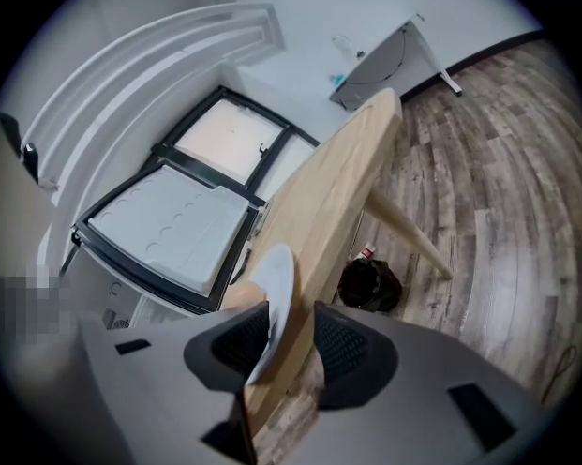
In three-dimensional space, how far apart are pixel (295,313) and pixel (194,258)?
Around 327 millimeters

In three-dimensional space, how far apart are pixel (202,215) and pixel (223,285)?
Around 236 millimeters

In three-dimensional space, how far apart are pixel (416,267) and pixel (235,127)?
Around 1734 millimeters

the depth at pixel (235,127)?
Around 1098 millimeters

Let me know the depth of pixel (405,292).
Around 578 millimeters

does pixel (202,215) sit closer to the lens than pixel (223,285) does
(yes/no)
No

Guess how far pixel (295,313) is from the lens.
Around 108 millimeters

